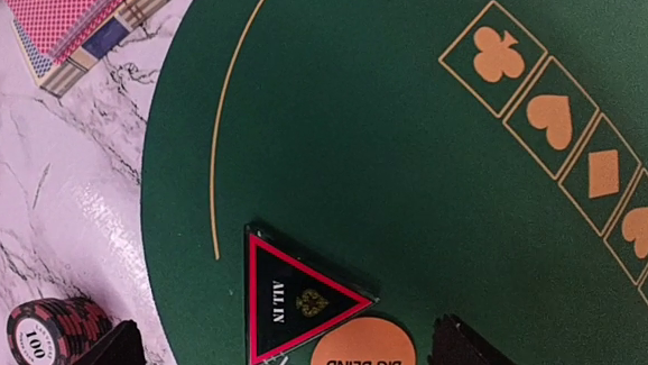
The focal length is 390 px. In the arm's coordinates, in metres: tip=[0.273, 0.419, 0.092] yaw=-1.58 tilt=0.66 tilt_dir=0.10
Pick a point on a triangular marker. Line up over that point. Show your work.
Triangular marker: pixel (296, 302)
Spot straight below the gripper: (301, 299)
Gap right in the image ≈ -0.002 m
Gap up in the image ≈ -0.001 m
Image right, in the arm's axes = (cos(yaw), sin(yaw)) = (cos(-1.58), sin(-1.58)) = (-0.009, -1.000)
Image up, in the arm's axes = (-sin(yaw), cos(yaw)) = (1.000, -0.009)
Move = gap right × image right + gap up × image up = -0.002 × (-0.009, -1.000) + (-0.001) × (1.000, -0.009) = (-0.001, 0.002) m
New position = tip + move = (0.273, 0.419) + (-0.001, 0.002) = (0.272, 0.421) m
Length of the move = √((-0.001)² + 0.002²) = 0.002 m
Lined up before the move (within 0.02 m)? 0.002 < 0.02, so yes
